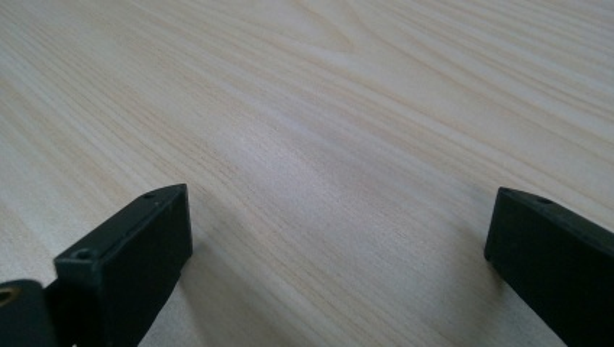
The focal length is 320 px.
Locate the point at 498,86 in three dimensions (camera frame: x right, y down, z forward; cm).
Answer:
(8.0, -3.6, 12.9)

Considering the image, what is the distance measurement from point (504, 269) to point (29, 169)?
0.156 metres

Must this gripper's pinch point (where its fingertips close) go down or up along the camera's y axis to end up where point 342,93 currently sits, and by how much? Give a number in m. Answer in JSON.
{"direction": "up", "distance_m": 0.039}

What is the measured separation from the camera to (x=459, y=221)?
10.3 cm

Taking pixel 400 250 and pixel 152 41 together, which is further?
pixel 152 41

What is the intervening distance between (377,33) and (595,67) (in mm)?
94

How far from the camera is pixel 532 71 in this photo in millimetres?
133

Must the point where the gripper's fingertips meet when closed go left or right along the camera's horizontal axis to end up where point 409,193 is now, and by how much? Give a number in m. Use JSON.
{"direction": "right", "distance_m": 0.026}

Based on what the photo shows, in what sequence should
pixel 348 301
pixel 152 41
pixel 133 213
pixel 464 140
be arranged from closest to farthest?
pixel 133 213 → pixel 348 301 → pixel 464 140 → pixel 152 41

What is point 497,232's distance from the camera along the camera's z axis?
0.263 ft

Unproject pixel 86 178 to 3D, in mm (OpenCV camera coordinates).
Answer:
(-78, 2, 110)

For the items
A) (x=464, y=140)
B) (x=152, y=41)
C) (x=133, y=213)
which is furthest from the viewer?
(x=152, y=41)

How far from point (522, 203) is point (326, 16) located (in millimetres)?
120

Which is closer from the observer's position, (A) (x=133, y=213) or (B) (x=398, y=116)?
(A) (x=133, y=213)

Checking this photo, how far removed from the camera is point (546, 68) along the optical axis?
134 millimetres

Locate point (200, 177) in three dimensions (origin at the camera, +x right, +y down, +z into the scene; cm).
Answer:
(-3.7, 0.1, 11.0)

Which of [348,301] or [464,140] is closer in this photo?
[348,301]

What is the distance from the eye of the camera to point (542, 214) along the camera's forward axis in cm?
6.7

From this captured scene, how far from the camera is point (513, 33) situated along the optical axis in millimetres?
144

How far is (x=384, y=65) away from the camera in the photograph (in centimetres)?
13.5

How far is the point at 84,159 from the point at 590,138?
0.188 meters

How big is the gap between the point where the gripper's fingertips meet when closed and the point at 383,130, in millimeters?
31

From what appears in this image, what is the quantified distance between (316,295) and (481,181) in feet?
0.226

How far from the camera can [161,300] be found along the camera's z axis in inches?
2.71

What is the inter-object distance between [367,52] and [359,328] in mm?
110

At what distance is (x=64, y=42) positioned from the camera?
14.2cm

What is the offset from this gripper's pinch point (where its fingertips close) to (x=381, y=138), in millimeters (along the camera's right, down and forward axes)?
(19, -20, 5)
